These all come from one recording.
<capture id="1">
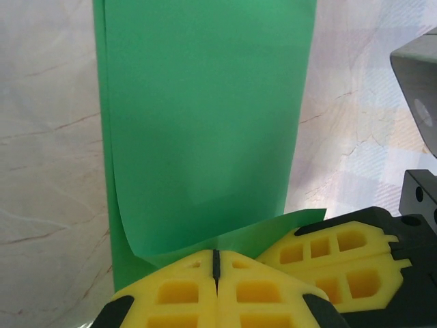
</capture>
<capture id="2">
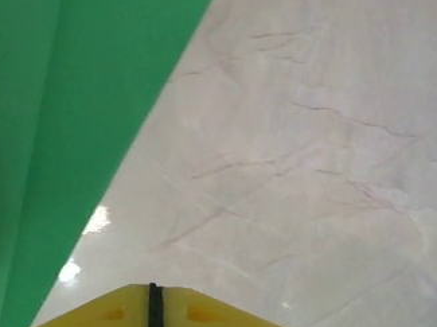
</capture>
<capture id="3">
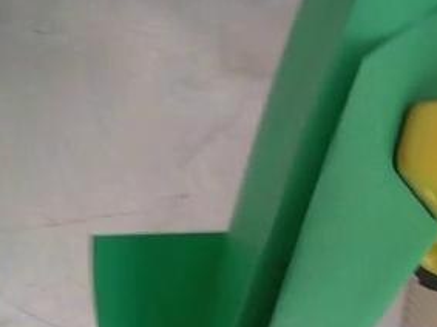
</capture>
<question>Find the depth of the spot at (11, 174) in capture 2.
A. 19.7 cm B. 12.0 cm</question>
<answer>B.</answer>
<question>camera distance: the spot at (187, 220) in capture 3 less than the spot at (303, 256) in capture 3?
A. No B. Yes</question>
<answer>A.</answer>
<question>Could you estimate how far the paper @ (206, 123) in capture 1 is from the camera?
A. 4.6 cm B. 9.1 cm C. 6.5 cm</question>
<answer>B.</answer>
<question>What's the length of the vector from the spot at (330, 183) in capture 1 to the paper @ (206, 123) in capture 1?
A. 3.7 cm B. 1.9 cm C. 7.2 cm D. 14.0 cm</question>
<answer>D.</answer>
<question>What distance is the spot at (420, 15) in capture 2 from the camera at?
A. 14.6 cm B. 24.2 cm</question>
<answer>B.</answer>
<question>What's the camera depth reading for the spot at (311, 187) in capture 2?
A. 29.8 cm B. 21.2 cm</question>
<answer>B.</answer>
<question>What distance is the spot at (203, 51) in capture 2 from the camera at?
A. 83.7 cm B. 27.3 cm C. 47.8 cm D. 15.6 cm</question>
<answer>D.</answer>
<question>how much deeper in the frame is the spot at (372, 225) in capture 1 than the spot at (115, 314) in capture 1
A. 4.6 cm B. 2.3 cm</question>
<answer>A.</answer>
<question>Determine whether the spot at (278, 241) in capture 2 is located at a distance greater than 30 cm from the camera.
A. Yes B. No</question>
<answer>B.</answer>
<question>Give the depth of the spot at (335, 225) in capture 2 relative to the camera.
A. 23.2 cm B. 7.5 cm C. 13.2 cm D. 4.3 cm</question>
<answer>A.</answer>
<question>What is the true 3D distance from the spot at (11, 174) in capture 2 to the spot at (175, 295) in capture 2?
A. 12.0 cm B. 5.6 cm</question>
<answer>B.</answer>
